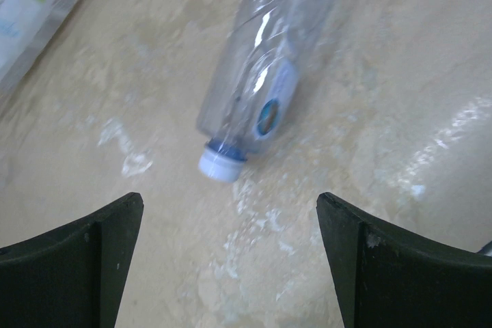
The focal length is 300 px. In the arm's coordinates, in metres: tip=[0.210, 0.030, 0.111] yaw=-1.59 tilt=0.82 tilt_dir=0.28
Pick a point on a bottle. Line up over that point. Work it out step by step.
Bottle: pixel (274, 37)
Going straight down, the gripper lands at: (267, 173)
Gap right in the picture ≈ 0.006 m
Gap up in the picture ≈ 0.105 m
Picture right, in the arm's axes = (cos(yaw), sin(yaw)) = (cos(-1.59), sin(-1.59)) = (-0.019, -1.000)
Picture up, in the arm's axes = (-sin(yaw), cos(yaw)) = (1.000, -0.019)
Move = gap right * picture right + gap up * picture up = 0.006 * (-0.019, -1.000) + 0.105 * (1.000, -0.019) = (0.105, -0.008) m
Goal = tip + move = (0.210, 0.030) + (0.105, -0.008) = (0.315, 0.022) m
Length of the move = sqrt(0.105^2 + (-0.008)^2) = 0.105 m
Lined up before moving (within 0.02 m)? 0.105 >= 0.02, so no
